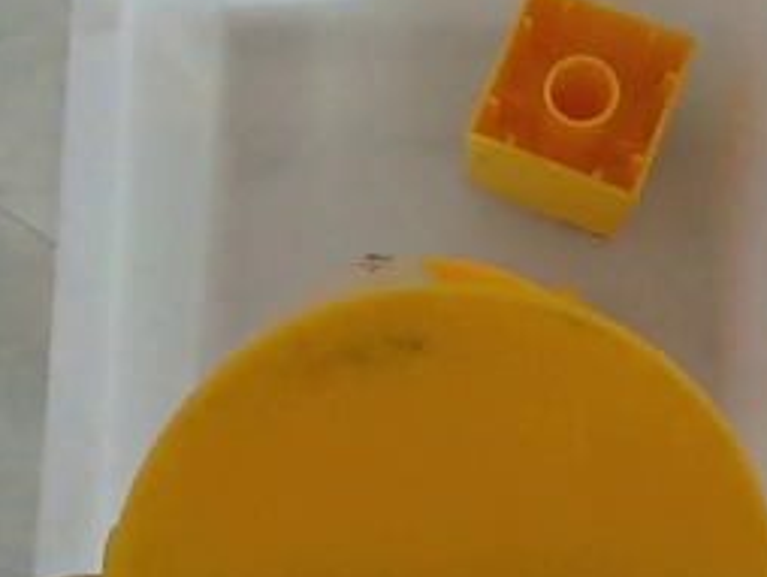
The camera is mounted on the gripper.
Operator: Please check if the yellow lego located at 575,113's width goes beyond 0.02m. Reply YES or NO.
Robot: YES
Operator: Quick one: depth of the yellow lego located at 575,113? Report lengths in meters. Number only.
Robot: 0.217
